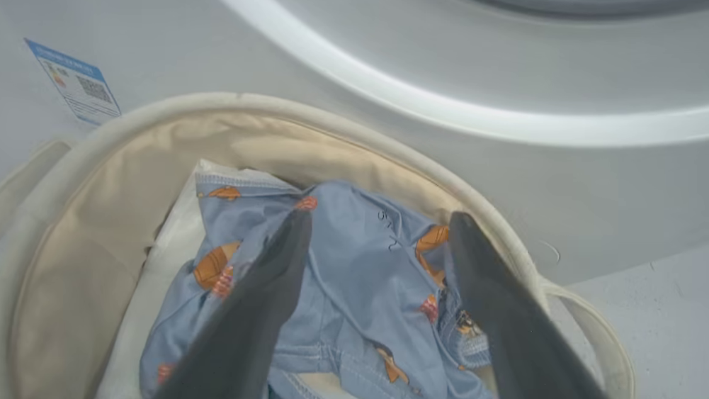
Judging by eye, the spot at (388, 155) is 0.256 meters from the camera.
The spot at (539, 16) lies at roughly 0.167 meters from the camera.
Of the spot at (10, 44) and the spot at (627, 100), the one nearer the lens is the spot at (627, 100).
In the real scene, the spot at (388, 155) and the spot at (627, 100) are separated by 0.156 meters, point to point.
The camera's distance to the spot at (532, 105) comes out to 0.214 meters.
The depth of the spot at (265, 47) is 0.216 meters.
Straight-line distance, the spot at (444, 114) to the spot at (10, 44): 0.376 meters.
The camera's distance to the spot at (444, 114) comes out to 0.231 meters.
